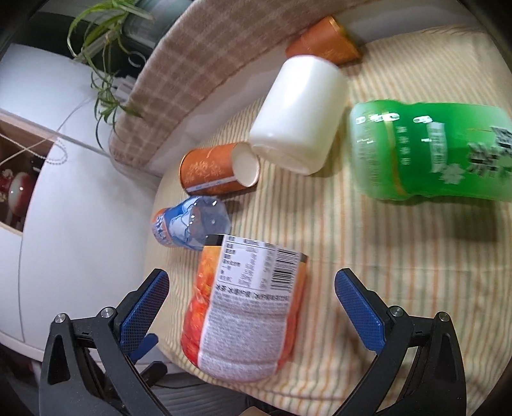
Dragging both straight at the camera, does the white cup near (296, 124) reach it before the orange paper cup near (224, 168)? Yes
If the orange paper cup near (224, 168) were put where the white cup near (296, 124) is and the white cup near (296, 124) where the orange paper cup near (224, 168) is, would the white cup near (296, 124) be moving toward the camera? No
